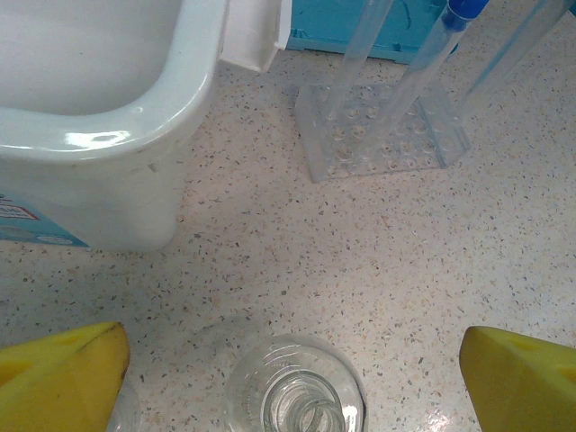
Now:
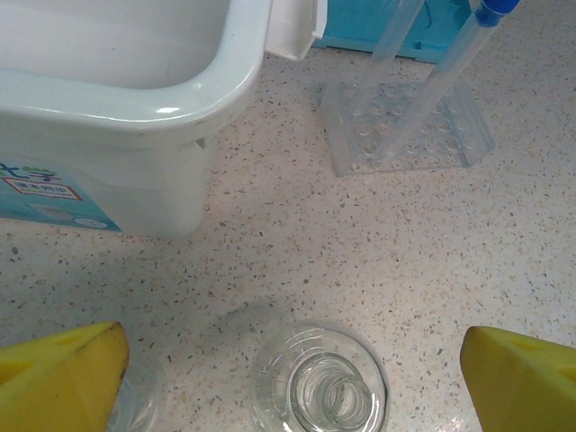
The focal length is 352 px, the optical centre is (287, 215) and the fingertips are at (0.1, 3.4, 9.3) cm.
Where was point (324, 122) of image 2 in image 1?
[298, 127]
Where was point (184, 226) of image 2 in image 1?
[155, 240]
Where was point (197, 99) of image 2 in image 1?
[137, 125]
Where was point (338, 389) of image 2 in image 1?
[311, 412]
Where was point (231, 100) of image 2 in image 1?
[175, 124]
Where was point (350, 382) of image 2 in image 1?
[323, 406]
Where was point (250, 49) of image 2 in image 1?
[198, 68]
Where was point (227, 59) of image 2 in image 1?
[172, 80]
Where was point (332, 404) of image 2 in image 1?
[306, 427]
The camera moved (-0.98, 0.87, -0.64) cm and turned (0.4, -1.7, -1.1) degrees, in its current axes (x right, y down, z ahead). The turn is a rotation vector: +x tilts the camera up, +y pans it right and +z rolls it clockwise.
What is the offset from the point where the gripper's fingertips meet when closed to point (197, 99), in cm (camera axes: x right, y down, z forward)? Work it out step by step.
Same point in image 1: (137, 125)
Lens distortion: small
Without the rotation = (137, 125) rotated by (-0.4, 1.7, 1.1) degrees = (151, 126)
Parallax in x = 151 − 197 = -46 px
Pixels from centre = 151 − 287 = -136 px
Depth = (focal length × move right − pixels from centre × move ahead) / parallax = (352 × (-0.98) − (-136) × (-0.64)) / (-46) = (-344.96 − 87.04) / (-46) = -432 / (-46) = 9.4 cm
Right of the camera = (x − centre x) × depth / focal length = (197 − 287) × 9.4 / 352 = -2.4 cm
Down from the camera = (y − centre y) × depth / focal length = (99 − 215) × 9.4 / 352 = -3.1 cm
From the fingertips = (right, down, depth) − fingertips = (-2.4, -3.1, 9.4) − (0.1, 3.4, 9.3) = (-2.5, -6.5, 0.1) cm
Between the fingers? no
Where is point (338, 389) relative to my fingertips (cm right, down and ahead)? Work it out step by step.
Same point in image 1: (311, 412)
Lens distortion: small
Without the rotation = (311, 412) rotated by (-0.4, 1.7, 1.1) degrees = (318, 416)
Parallax in y = 416 − 389 = 27 px
Pixels from centre = 416 − 215 = 201 px
Depth = (focal length × move down − pixels from centre × move ahead) / parallax = (352 × 0.87 − 201 × (-0.64)) / 27 = (306.24 − (-128.64)) / 27 = 434.88 / 27 = 16.1 cm
Right of the camera = (x − centre x) × depth / focal length = (338 − 287) × 16.1 / 352 = 2.3 cm
Down from the camera = (y − centre y) × depth / focal length = (389 − 215) × 16.1 / 352 = 8.0 cm
From the fingertips = (right, down, depth) − fingertips = (2.3, 8.0, 16.1) − (0.1, 3.4, 9.3) = (2.2, 4.6, 6.8) cm
Between the fingers? no
